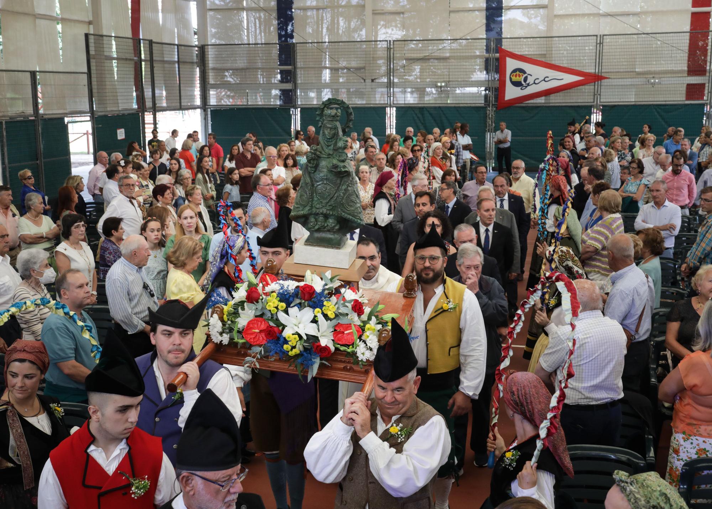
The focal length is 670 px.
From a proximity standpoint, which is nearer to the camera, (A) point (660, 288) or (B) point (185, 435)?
(B) point (185, 435)

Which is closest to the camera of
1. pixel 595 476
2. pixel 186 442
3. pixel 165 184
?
pixel 186 442

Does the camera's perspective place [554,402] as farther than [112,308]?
No

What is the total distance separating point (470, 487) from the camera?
17.6 feet

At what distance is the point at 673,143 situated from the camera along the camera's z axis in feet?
52.2

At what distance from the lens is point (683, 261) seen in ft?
29.0

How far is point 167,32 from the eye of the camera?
22078 millimetres

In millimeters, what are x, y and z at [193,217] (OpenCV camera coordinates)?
(-1787, -402, 7426)

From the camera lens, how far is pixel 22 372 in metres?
3.86

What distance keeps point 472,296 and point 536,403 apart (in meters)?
1.51

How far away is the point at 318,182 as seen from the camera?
4551 mm

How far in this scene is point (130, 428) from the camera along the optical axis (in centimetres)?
314

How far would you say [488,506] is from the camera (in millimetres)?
3559

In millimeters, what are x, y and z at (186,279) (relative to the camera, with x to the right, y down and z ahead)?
(-1479, 219, 5875)

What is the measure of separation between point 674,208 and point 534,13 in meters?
16.2

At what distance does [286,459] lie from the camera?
4316 millimetres

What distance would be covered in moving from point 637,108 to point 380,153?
13.3m

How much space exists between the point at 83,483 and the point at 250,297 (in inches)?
51.4

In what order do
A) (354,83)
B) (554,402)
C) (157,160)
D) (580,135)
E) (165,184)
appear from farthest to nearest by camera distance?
(354,83) > (580,135) > (157,160) > (165,184) > (554,402)

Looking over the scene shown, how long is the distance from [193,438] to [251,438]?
338 centimetres

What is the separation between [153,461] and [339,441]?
91 centimetres

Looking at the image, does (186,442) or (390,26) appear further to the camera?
(390,26)

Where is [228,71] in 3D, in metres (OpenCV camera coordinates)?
(-4.28, -6.12, 22.61)
